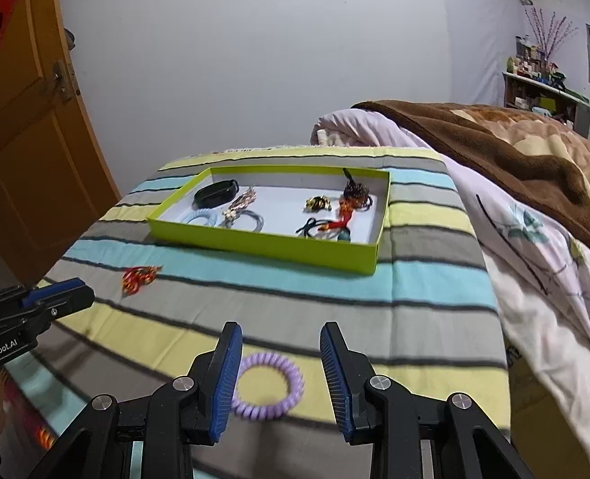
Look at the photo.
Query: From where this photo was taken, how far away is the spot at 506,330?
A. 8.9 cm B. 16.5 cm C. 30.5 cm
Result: C. 30.5 cm
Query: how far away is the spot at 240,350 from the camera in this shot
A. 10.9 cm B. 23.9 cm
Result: A. 10.9 cm
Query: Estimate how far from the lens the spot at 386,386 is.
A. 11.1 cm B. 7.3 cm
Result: B. 7.3 cm
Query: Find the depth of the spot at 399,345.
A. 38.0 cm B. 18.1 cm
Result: B. 18.1 cm
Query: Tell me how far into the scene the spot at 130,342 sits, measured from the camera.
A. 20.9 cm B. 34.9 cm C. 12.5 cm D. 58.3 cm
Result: A. 20.9 cm
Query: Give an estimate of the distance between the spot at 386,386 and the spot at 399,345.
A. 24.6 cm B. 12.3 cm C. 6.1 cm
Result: B. 12.3 cm
